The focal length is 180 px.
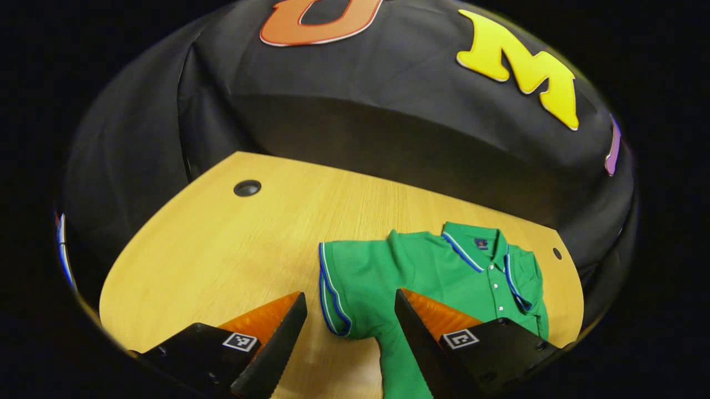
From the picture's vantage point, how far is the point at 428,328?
71 millimetres

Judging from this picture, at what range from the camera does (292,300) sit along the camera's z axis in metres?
0.11

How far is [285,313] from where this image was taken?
0.09 metres

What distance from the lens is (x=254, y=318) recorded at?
0.248 ft

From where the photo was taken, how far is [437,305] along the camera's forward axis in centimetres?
9.6

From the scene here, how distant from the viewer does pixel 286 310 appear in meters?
0.10

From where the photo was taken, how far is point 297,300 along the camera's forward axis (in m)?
0.11
